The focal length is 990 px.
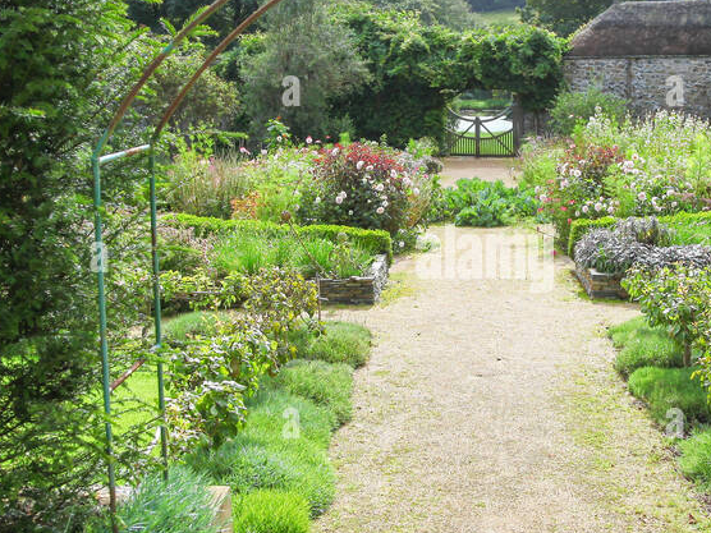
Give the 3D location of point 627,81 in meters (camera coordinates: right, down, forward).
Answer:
(7.81, -5.33, 28.04)

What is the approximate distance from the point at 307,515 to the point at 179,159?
32.0 feet

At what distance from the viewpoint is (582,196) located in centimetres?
1476

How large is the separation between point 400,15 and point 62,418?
24.4 metres

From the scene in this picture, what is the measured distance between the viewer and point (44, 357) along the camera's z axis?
4.03 meters

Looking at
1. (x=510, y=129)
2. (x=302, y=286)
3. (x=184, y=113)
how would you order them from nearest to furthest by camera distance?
1. (x=302, y=286)
2. (x=184, y=113)
3. (x=510, y=129)

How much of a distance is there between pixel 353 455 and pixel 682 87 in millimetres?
23301

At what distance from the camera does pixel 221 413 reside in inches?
241

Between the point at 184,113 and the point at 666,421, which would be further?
the point at 184,113

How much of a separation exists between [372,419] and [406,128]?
1943 centimetres

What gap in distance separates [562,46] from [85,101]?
23904 millimetres

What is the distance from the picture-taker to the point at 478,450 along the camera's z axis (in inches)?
286

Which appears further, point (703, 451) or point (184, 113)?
point (184, 113)

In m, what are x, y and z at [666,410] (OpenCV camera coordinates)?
(2.46, 1.14, 7.58)

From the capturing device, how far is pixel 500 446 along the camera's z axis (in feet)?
24.0

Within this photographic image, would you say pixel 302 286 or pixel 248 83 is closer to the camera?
pixel 302 286

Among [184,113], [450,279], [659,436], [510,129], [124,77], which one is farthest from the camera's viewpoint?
[510,129]

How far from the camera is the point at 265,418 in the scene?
7.23m

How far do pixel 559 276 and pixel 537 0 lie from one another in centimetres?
4363

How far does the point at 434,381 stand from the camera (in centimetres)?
892

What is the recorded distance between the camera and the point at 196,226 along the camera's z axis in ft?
42.7

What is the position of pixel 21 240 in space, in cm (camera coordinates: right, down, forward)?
(-127, -9, 403)

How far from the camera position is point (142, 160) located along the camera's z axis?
4410 millimetres
